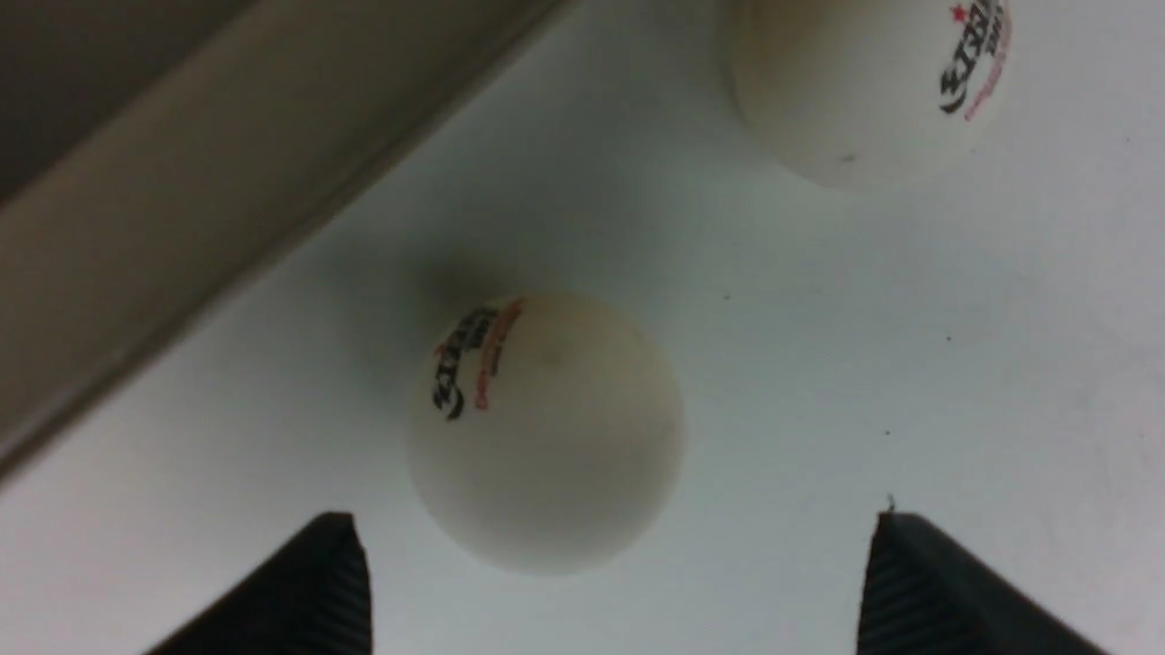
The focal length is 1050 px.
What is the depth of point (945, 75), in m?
0.140
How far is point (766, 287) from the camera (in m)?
0.176
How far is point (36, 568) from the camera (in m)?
0.161
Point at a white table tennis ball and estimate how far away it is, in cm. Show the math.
Location: (548, 414)
Edges: (547, 294), (547, 574)
Size in the image = 574 - 294 = 280 px
Physical size: about 3.7 cm
Depth = focal length * physical size / size in the image = 1050 * 3.7 / 280 = 13.9 cm
